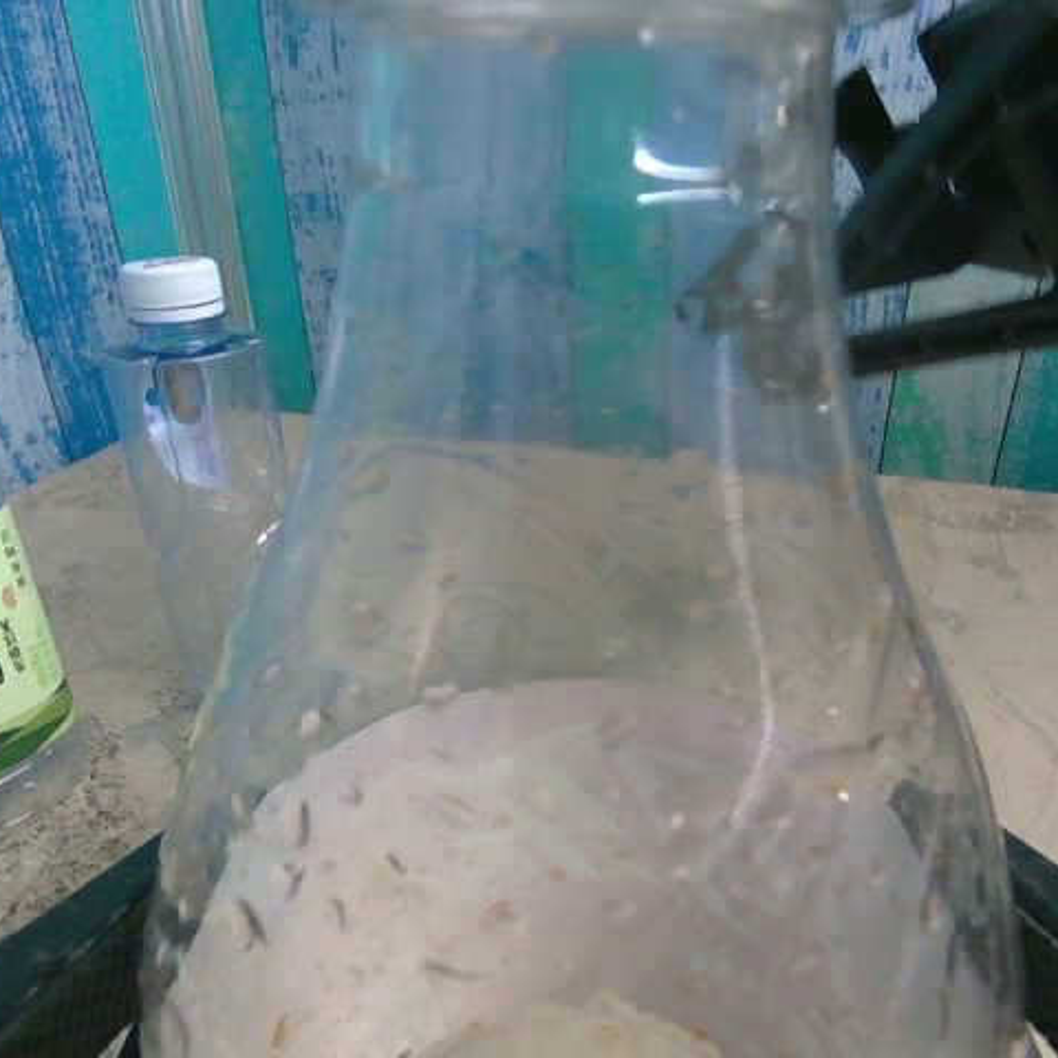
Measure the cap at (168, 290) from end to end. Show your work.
Physical size: about 3.3 cm
Endpoints: (120, 294), (221, 286)
Size in pixels = sqrt((221 - 120)^2 + (294 - 286)^2) = 101 px
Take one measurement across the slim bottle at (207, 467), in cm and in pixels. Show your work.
Physical size: about 5.6 cm
Endpoints: (132, 486), (282, 450)
Size in pixels = sqrt((282 - 132)^2 + (486 - 450)^2) = 154 px
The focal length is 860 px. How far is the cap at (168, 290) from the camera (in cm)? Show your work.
Distance = focal length * physical size / size in pixels = 860 * 3.3 / 101 = 28.1 cm
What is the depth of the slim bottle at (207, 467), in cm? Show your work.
Distance = focal length * physical size / size in pixels = 860 * 5.6 / 154 = 31.3 cm
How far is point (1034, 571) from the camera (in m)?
0.47
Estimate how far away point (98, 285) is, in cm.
63.5
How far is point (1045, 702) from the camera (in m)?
0.37
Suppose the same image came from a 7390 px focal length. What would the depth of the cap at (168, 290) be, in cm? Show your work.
Distance = focal length * physical size / size in pixels = 7390 * 3.3 / 101 = 241.5 cm
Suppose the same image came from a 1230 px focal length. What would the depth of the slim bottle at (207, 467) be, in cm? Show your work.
Distance = focal length * physical size / size in pixels = 1230 * 5.6 / 154 = 44.7 cm
